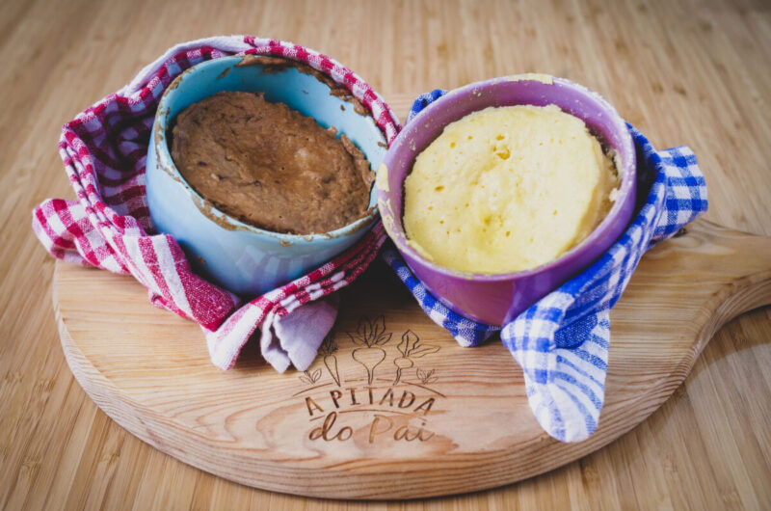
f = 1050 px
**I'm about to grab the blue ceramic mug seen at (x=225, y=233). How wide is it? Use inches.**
3.7

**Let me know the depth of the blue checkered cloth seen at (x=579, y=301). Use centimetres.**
40.7

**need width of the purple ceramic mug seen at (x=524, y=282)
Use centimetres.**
10.1

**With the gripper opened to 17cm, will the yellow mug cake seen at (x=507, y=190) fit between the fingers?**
Yes

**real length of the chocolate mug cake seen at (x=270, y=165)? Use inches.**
3.5

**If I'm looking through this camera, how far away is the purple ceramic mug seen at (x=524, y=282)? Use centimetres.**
39.8

